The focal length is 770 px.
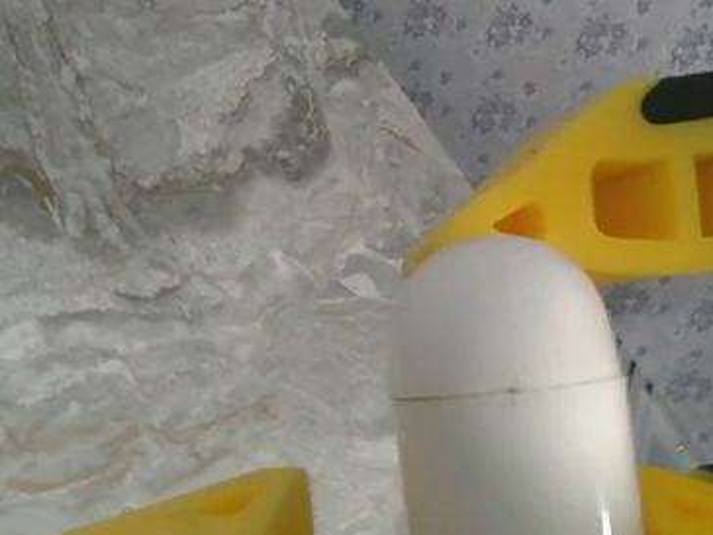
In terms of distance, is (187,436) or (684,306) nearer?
(187,436)

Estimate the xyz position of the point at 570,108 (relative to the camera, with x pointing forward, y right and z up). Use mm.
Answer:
(724, 209, 154)

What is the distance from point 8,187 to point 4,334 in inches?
3.00

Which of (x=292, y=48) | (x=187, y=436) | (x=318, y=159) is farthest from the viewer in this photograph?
(x=292, y=48)

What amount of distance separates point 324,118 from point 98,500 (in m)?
0.347

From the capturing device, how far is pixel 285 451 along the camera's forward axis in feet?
1.391

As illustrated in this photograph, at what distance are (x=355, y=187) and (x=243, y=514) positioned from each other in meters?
0.518

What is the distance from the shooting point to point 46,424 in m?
0.341

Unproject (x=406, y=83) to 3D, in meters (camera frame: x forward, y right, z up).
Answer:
(0.792, 0.053, 0.192)

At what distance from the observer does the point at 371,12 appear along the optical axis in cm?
77.9

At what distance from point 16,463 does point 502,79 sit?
56.8cm

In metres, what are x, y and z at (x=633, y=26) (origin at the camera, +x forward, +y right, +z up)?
(0.667, 0.253, 0.220)

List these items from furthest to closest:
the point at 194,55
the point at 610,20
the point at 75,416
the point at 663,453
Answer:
the point at 663,453 → the point at 610,20 → the point at 194,55 → the point at 75,416

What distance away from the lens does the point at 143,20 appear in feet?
1.656

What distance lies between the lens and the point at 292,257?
500mm

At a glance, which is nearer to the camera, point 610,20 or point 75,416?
point 75,416

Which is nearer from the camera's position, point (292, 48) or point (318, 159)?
point (318, 159)

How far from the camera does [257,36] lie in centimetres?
59.0

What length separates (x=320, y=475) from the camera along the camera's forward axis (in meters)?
0.433

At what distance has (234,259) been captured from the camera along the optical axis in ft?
1.520

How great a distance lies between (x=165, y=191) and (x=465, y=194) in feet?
1.110

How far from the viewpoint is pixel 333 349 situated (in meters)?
0.487

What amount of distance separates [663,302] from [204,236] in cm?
50.4
